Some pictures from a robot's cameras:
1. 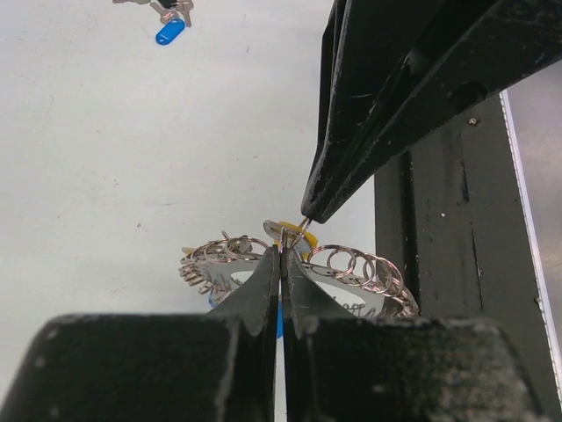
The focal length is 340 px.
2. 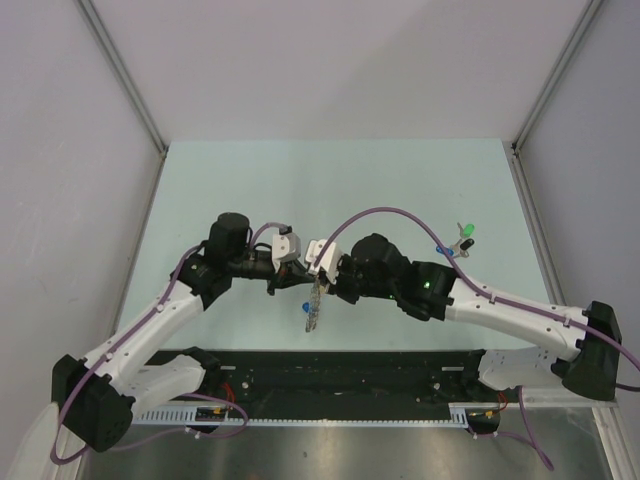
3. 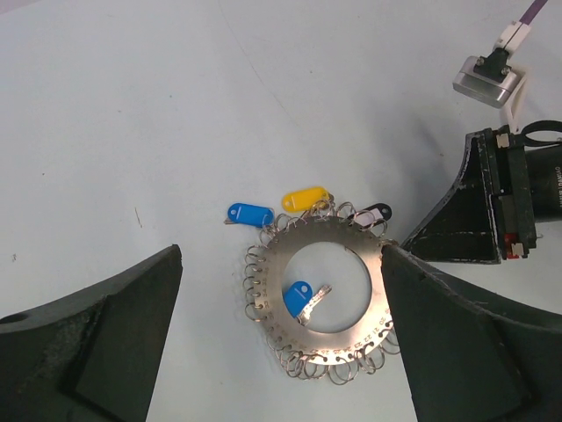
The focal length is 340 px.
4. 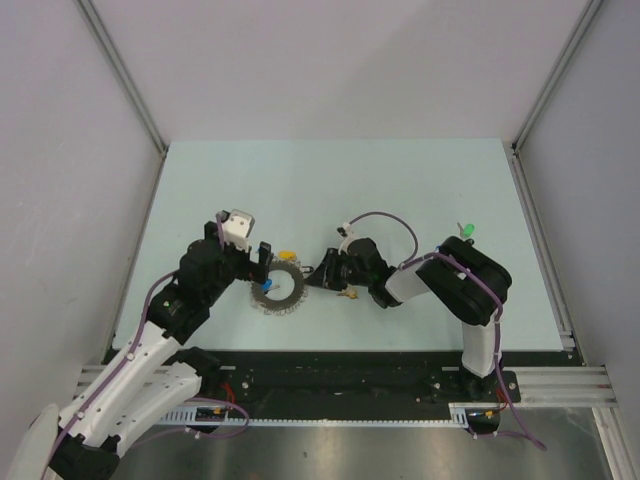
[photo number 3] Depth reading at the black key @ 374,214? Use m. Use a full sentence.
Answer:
The z-distance from the camera to the black key @ 374,214 is 0.353m.
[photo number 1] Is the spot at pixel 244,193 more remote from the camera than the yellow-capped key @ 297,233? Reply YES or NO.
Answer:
YES
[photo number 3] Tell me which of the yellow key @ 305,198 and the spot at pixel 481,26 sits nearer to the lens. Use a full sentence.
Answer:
Between the yellow key @ 305,198 and the spot at pixel 481,26, the one more in the foreground is the yellow key @ 305,198.
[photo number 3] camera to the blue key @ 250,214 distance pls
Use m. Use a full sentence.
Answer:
From the lens, the blue key @ 250,214 is about 0.358m away.
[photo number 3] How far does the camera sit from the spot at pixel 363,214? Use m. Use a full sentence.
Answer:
The picture puts the spot at pixel 363,214 at a depth of 0.355m.
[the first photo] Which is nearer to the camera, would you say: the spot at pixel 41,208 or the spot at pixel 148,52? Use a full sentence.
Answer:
From the camera's viewpoint, the closer of the spot at pixel 41,208 and the spot at pixel 148,52 is the spot at pixel 41,208.
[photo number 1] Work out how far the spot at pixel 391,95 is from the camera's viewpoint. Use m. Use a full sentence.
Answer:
The spot at pixel 391,95 appears at a camera distance of 0.094m.
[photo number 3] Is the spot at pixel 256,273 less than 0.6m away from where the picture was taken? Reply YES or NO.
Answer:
YES
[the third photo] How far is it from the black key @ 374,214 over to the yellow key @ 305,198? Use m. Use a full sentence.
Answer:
Between the black key @ 374,214 and the yellow key @ 305,198, the distance is 0.073m.
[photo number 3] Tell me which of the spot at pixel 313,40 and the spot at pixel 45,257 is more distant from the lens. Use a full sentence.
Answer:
Comparing the spot at pixel 313,40 with the spot at pixel 45,257, the object at greater depth is the spot at pixel 313,40.
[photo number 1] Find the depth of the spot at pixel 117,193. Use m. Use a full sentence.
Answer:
The estimated depth of the spot at pixel 117,193 from the camera is 0.372m.
